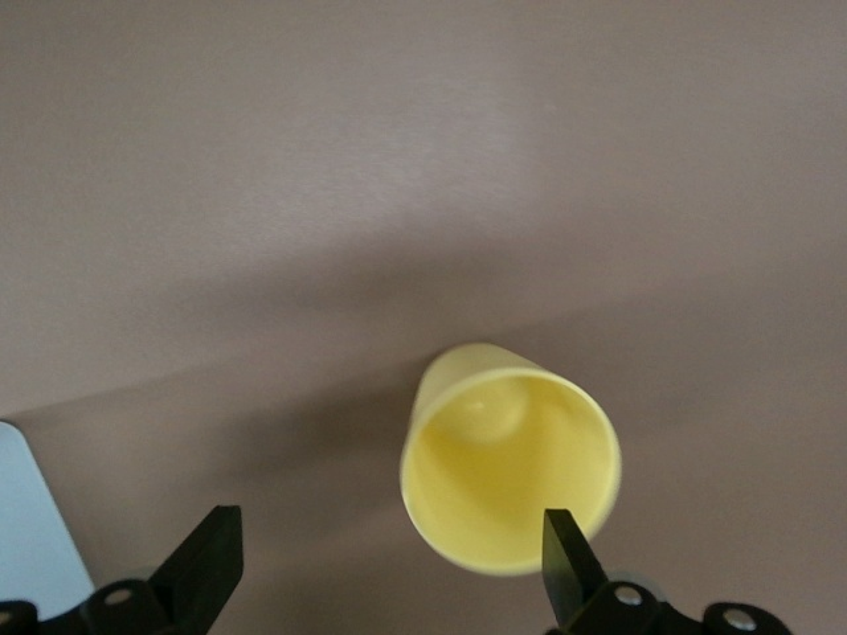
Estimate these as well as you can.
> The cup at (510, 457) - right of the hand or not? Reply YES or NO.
YES.
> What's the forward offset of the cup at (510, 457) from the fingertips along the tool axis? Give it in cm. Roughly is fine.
8 centimetres.
